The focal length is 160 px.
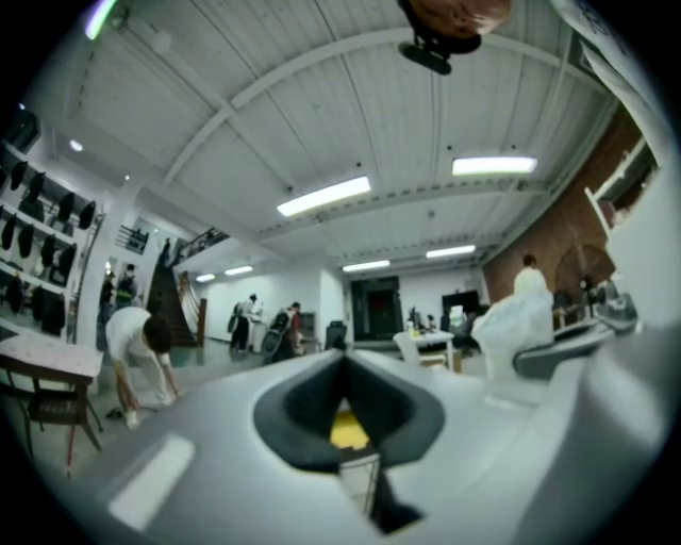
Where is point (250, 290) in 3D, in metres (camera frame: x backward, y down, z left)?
(-4.321, 0.538, 2.637)

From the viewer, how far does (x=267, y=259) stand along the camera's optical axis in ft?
14.402

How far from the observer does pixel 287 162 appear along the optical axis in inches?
66.57

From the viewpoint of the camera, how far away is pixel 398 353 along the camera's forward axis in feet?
13.184

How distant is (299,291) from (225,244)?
236.5cm

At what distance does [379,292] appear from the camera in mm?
5322

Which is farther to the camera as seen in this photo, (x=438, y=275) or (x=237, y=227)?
(x=438, y=275)

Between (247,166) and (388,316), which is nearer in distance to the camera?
(247,166)

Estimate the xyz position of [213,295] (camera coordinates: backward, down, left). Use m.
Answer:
(-4.818, 0.847, 4.545)

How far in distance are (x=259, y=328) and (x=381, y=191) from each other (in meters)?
3.935

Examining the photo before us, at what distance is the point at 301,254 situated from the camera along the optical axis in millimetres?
4124

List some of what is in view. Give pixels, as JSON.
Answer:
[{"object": "box", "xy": [348, 429]}]

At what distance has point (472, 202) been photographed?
2322 millimetres

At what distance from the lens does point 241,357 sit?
2789 millimetres

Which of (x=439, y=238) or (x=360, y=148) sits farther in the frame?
(x=439, y=238)

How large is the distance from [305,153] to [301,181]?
0.447 metres

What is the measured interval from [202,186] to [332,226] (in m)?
2.337

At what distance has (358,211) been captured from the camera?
2427 millimetres
